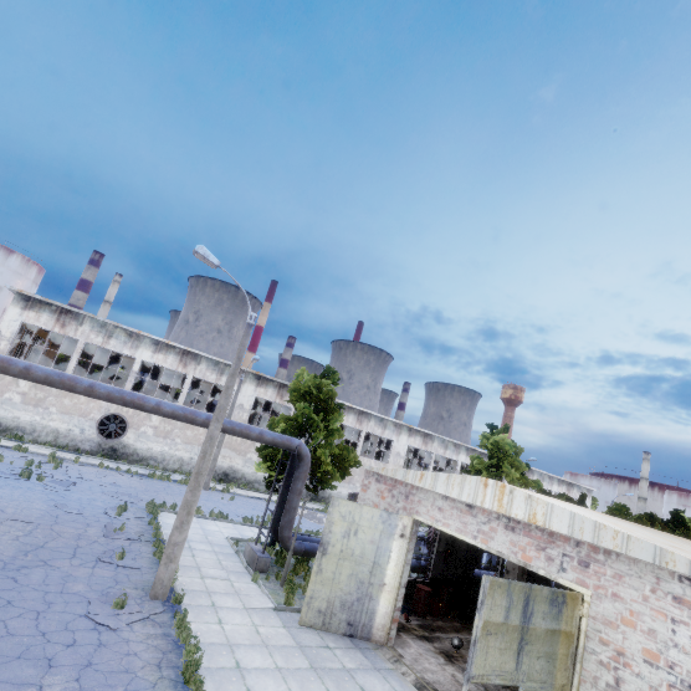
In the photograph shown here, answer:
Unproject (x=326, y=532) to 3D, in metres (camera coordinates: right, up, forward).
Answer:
(-0.62, -5.99, 12.28)

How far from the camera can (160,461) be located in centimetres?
3130

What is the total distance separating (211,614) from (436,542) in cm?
1014

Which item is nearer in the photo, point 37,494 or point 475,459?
point 37,494

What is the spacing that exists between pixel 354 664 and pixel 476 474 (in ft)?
57.5

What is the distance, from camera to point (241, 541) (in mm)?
18654

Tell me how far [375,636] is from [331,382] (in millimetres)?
10384

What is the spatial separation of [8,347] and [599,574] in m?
35.1

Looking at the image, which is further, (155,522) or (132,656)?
(155,522)

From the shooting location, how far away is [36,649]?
7593 millimetres

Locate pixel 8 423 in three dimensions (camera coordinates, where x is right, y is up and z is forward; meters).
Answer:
(-23.55, -5.60, 26.94)

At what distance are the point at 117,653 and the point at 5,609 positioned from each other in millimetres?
2865

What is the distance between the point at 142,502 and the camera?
2045 cm

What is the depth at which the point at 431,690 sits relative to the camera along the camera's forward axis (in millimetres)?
10105

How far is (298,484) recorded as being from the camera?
16580 millimetres

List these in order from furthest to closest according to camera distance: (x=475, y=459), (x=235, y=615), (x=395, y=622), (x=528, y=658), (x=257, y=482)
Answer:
(x=257, y=482) → (x=475, y=459) → (x=395, y=622) → (x=235, y=615) → (x=528, y=658)

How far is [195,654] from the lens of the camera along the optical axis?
8.81m

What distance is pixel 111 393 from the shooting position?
13.6 meters

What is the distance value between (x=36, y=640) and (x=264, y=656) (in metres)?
5.03

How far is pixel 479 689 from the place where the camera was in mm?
10914

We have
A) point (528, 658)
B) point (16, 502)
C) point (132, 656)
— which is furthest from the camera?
point (16, 502)

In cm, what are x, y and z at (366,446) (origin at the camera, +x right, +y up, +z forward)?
(338, -1757, 6646)

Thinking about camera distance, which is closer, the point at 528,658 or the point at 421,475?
the point at 528,658
